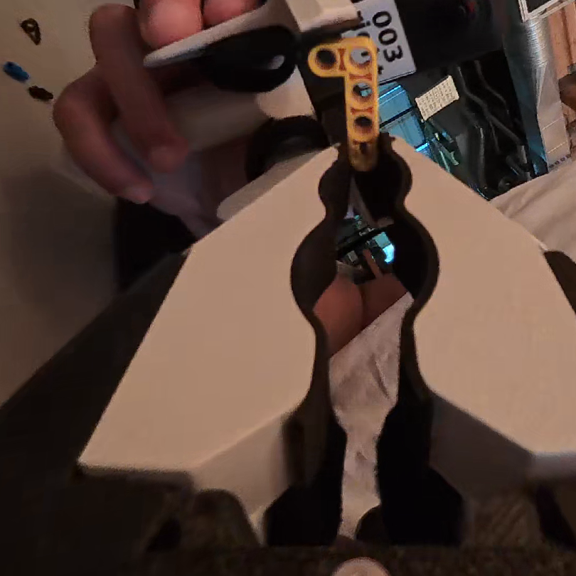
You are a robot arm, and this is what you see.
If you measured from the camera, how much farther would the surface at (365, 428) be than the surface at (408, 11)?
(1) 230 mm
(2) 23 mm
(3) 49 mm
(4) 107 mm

(4) 107 mm

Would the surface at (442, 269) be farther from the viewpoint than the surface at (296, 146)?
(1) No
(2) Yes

(1) No

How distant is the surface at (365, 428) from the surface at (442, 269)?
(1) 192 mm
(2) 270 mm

(2) 270 mm

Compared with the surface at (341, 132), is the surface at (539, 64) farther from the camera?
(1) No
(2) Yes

(2) Yes

